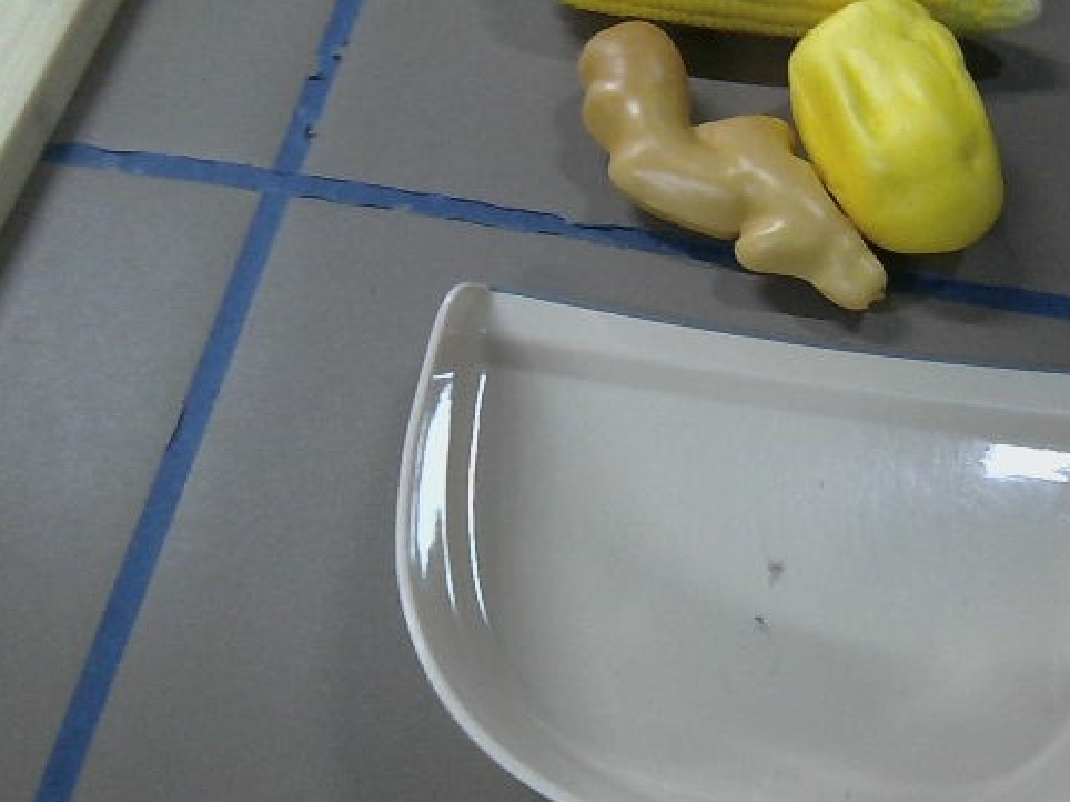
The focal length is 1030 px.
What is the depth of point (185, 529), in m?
0.316
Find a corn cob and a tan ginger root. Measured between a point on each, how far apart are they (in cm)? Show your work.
Corn cob: pixel (784, 9), depth ≈ 36.5 cm
Tan ginger root: pixel (724, 176), depth ≈ 33.6 cm
Difference across the image ≈ 7.2 cm
Depth difference = 36.5 - 33.6 = 2.9 cm
Straight-line distance = √(difference across the image² + depth difference²) = √(7.2² + 2.9²) = 7.8 cm
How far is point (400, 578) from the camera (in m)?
0.296
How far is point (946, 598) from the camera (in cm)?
31.1
